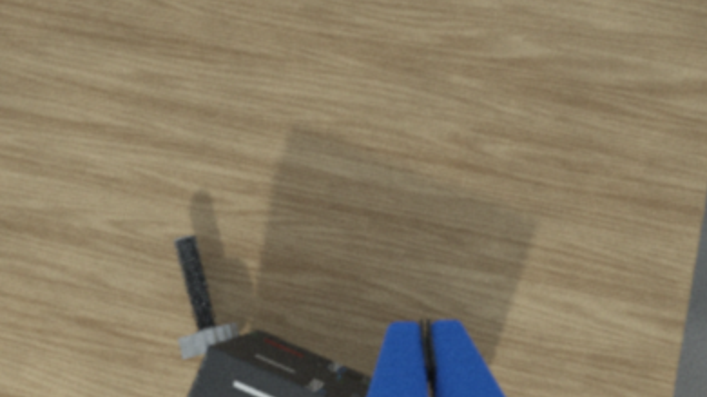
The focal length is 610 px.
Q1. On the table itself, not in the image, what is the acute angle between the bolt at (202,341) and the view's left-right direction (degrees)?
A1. 74°

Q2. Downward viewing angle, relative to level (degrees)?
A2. 80°

